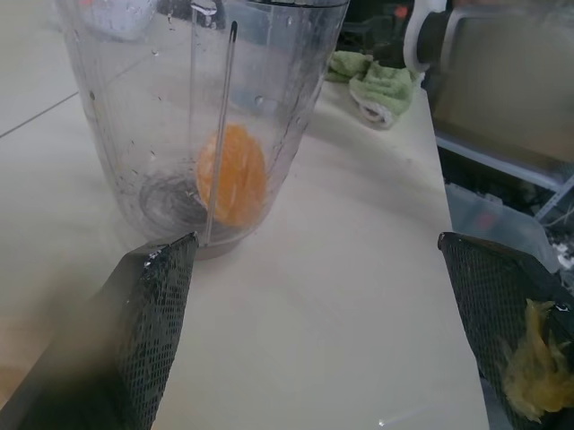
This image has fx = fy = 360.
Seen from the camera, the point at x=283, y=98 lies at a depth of 15.3 cm.
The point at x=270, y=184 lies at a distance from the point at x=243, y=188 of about 2.2 cm.
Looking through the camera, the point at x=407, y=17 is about 30.6 cm away.
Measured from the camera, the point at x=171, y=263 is 7.7 cm away.
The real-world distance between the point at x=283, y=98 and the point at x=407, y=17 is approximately 22.3 cm.
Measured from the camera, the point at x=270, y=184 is 20.4 cm away.
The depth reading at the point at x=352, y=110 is 46.8 cm.
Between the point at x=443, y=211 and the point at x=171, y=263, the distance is 32.1 cm.
